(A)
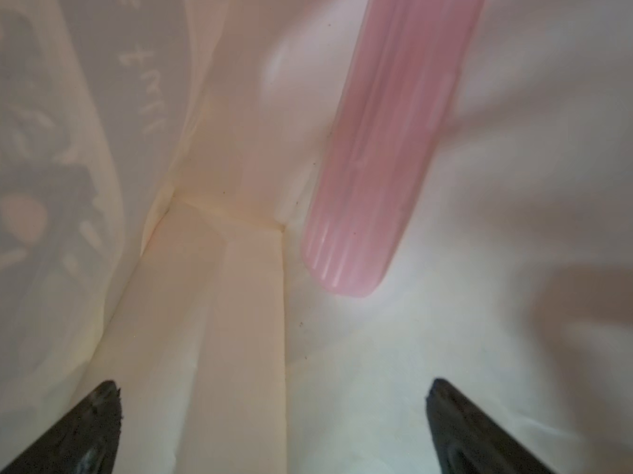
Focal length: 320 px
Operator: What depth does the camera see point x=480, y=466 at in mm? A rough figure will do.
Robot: approx. 84 millimetres
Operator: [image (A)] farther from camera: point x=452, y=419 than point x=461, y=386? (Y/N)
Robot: N
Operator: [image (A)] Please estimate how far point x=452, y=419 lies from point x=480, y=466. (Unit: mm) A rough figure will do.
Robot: approx. 11 millimetres
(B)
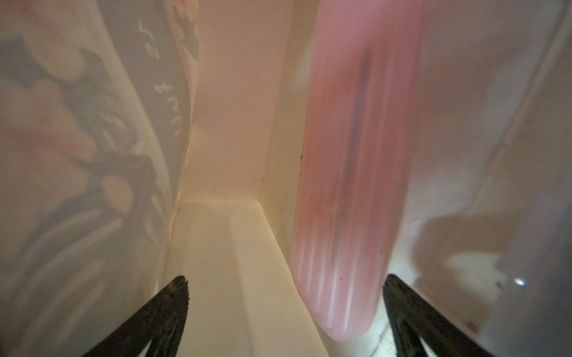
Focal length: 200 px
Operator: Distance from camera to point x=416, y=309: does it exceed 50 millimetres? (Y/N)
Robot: Y
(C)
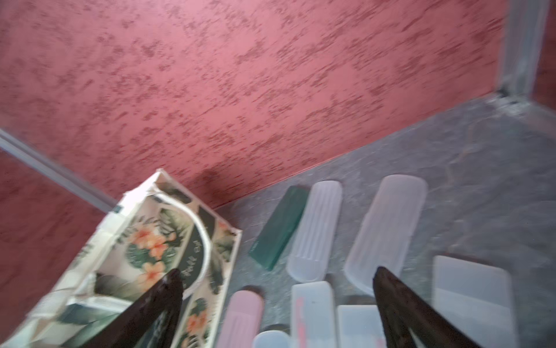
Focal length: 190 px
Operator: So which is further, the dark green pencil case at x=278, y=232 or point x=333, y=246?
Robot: the dark green pencil case at x=278, y=232
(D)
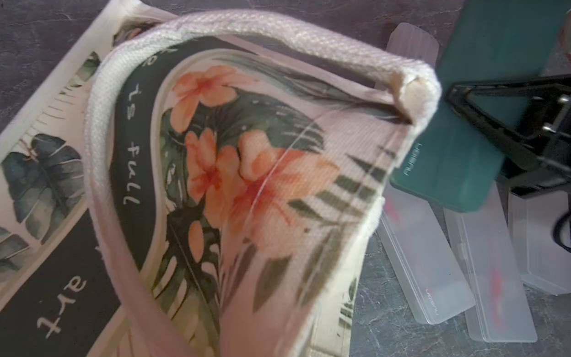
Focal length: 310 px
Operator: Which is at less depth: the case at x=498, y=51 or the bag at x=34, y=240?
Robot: the bag
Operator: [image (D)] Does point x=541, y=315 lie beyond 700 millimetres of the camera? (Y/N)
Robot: N
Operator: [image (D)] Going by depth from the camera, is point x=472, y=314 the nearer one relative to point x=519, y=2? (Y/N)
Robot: N
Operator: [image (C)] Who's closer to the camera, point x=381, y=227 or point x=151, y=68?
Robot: point x=381, y=227
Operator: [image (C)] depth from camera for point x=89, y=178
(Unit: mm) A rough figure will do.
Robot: approx. 684 millimetres
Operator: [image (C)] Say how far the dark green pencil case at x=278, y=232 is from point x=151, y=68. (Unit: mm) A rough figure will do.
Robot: approx. 451 millimetres
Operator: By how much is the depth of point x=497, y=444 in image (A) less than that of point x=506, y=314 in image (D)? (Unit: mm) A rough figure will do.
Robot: 319 millimetres
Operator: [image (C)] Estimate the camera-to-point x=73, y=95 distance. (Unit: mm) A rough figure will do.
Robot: approx. 487 millimetres
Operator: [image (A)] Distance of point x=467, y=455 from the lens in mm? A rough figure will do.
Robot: approx. 89 millimetres
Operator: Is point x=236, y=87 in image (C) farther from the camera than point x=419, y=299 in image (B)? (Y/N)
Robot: Y
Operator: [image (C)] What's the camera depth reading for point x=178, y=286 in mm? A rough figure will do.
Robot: approx. 91 millimetres
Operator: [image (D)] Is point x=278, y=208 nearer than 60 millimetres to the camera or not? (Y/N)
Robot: N
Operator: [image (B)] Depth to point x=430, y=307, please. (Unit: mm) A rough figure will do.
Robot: approx. 74 millimetres
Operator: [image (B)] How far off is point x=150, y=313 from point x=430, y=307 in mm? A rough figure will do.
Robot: approx. 104 millimetres
